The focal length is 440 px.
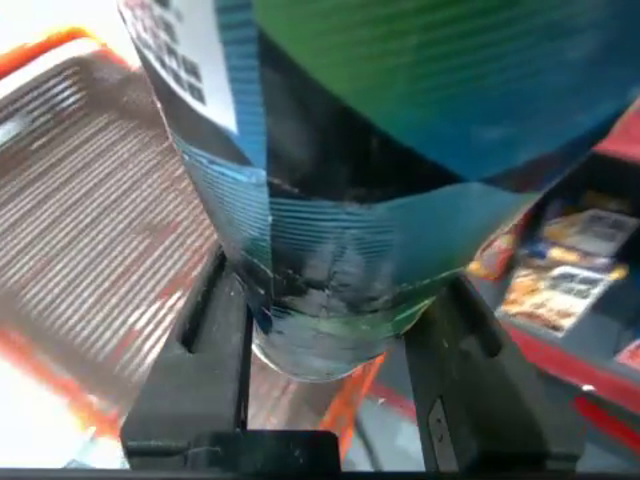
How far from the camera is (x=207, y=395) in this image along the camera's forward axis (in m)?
0.072

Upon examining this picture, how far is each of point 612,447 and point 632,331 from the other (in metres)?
0.431

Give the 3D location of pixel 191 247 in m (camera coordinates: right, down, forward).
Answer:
(-0.137, 0.007, 0.464)

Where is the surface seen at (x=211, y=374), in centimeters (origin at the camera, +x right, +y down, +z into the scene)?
(-1.9, 2.3, 7.6)

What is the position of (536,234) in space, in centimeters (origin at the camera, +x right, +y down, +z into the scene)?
(36.0, -1.0, 76.6)

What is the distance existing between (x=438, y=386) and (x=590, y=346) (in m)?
0.794

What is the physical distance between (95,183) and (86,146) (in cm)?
6.4

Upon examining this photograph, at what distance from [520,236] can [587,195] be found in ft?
0.361

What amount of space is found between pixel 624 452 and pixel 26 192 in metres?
1.202

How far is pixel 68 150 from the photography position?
1.714ft

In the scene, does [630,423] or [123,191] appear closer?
[123,191]

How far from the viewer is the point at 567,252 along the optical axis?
664mm

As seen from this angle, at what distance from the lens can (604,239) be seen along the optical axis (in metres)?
0.726

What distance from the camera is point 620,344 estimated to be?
0.727 m

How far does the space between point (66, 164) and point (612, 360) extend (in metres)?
0.846

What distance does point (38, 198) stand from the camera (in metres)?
0.485

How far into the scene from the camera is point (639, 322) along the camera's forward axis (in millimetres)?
698

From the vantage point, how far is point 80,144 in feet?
1.749

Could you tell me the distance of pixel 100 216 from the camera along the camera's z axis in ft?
1.580
